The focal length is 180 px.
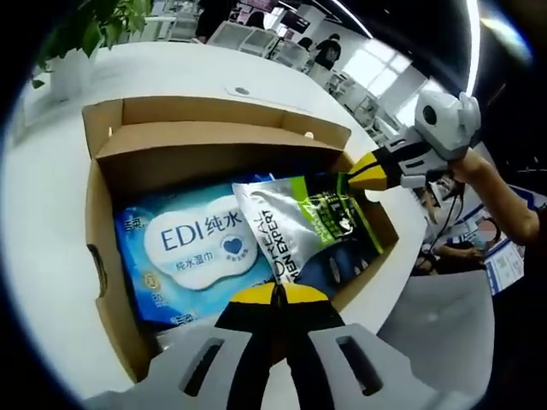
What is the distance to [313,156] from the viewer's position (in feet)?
0.728

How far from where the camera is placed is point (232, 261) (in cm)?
14.4

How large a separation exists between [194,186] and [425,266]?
113.5 cm

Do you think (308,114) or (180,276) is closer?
(180,276)

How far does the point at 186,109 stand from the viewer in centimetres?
21.5

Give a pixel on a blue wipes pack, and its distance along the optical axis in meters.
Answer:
[184, 251], 0.129 meters

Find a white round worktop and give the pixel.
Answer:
[51,222]

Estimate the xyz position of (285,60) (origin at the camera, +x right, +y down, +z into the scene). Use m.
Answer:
(0.108, -2.544, 2.479)

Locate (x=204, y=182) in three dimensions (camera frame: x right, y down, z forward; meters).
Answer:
(-0.072, -0.020, 0.161)

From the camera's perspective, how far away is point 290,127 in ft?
1.065

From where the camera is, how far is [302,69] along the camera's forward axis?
2.655 m

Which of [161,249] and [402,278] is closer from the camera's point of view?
[161,249]

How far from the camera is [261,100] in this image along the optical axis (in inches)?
16.43

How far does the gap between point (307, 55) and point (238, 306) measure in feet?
11.535

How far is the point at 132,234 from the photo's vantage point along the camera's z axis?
112mm

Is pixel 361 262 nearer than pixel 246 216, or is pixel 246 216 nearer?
pixel 246 216

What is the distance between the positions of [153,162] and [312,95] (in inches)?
30.50

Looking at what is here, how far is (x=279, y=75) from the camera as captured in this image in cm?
65.3

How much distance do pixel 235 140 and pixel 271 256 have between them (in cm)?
10.2
